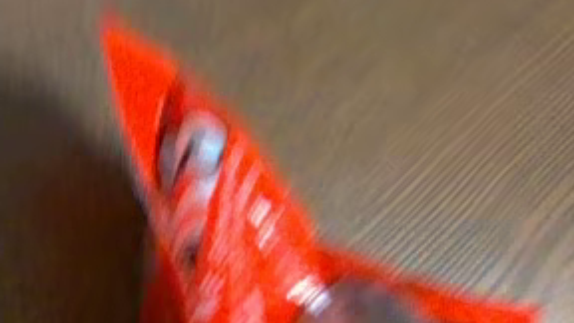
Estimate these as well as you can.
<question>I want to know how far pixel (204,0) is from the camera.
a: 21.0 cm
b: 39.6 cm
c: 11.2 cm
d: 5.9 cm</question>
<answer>a</answer>
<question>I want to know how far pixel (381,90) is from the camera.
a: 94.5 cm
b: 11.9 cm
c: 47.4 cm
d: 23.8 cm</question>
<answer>d</answer>
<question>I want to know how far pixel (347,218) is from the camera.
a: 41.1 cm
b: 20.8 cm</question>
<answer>b</answer>
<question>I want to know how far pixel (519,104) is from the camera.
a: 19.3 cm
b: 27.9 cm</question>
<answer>b</answer>
